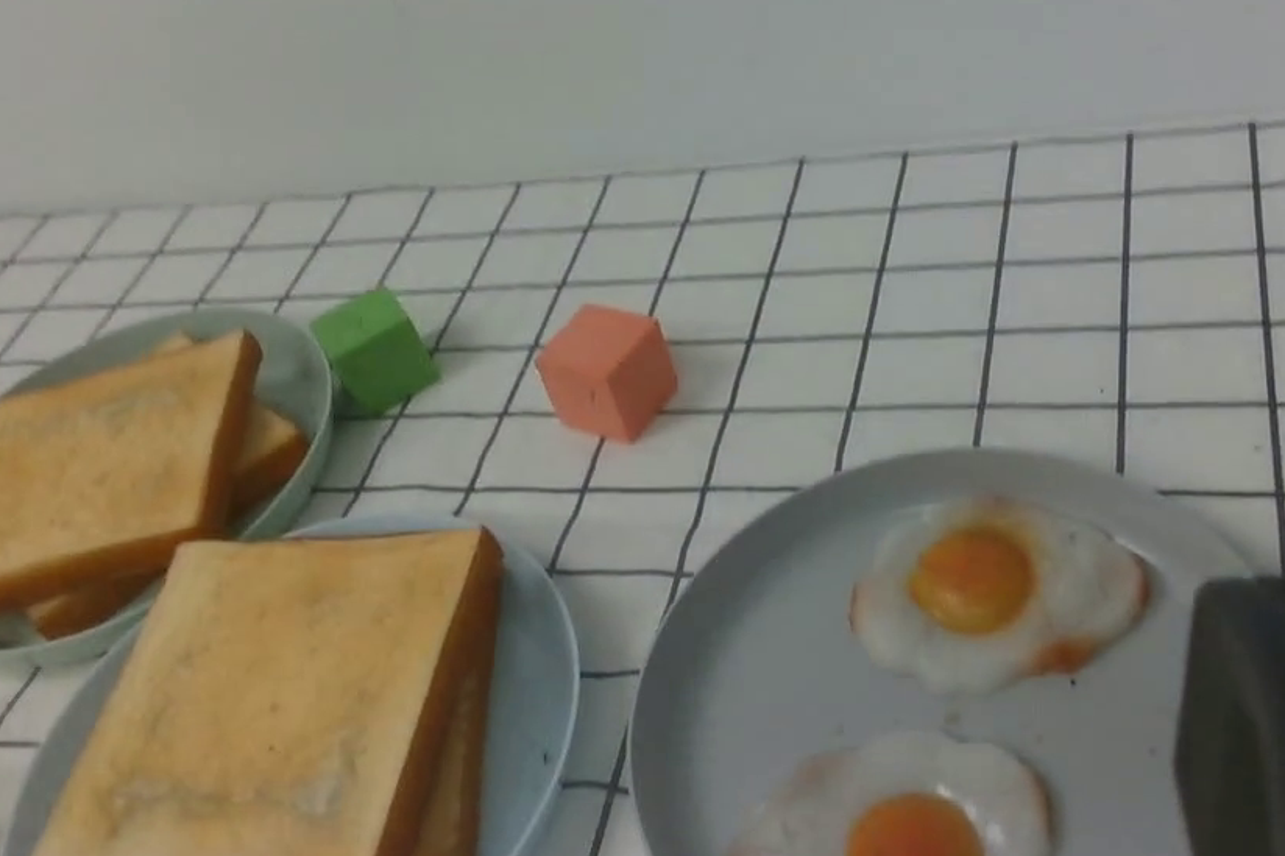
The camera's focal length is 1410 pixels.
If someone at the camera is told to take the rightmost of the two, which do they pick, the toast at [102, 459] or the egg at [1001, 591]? The egg.
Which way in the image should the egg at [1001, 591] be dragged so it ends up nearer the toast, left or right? Left.
